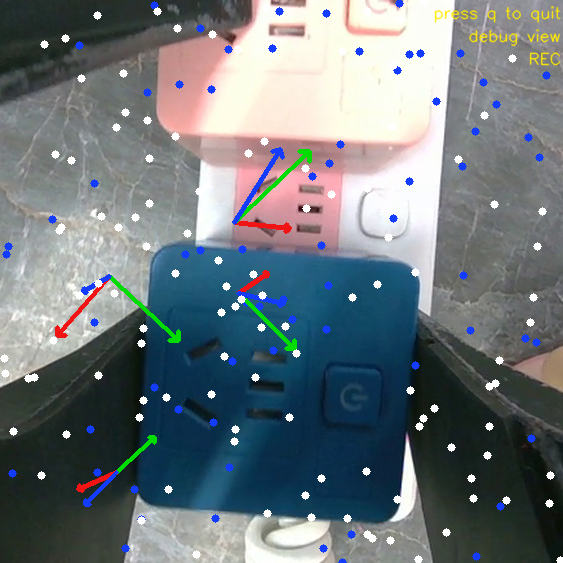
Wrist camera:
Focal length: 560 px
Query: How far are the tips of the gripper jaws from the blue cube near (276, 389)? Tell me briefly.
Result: Distance from the claw tips to the blue cube near (276, 389) is estimated at 33 mm.
